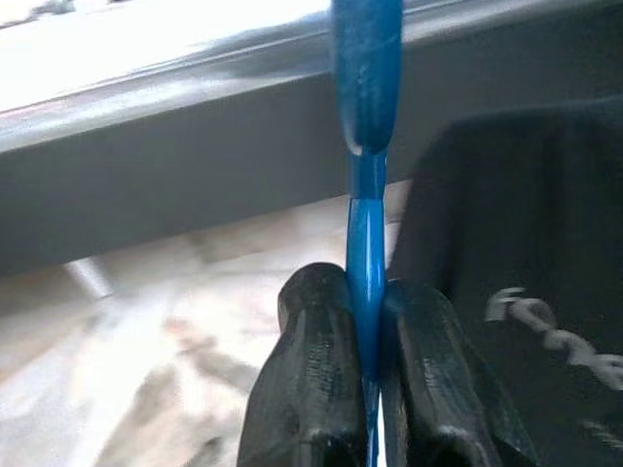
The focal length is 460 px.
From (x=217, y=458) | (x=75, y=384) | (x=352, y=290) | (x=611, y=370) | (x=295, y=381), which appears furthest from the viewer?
(x=75, y=384)

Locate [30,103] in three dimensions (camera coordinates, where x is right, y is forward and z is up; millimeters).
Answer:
(-64, 105, 30)

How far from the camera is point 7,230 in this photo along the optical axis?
0.930 meters

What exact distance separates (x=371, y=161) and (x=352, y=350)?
3.8cm

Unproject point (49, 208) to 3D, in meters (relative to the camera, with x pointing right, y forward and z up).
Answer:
(-0.518, 0.909, 0.049)

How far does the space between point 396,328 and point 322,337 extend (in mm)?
14

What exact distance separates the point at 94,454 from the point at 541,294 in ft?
3.220

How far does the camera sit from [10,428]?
1.018m

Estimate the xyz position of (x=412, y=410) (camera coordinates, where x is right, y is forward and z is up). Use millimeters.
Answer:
(13, 60, -24)

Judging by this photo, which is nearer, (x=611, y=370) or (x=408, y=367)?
(x=408, y=367)

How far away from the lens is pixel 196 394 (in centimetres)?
99.0

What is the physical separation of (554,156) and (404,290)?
17.4 centimetres

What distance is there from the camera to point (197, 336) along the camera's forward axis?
1096 mm

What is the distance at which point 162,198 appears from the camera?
939mm

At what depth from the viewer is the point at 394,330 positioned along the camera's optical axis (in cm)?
7.6

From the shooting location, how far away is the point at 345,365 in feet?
0.210

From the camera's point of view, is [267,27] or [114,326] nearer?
[267,27]

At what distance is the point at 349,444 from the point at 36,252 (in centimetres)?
110.5

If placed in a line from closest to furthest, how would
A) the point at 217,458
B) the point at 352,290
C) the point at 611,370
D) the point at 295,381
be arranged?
the point at 295,381, the point at 352,290, the point at 611,370, the point at 217,458

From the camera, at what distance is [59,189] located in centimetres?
88.0

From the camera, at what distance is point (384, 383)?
0.273 feet

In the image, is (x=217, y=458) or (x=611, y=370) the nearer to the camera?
(x=611, y=370)

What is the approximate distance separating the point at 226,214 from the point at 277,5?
0.913 meters
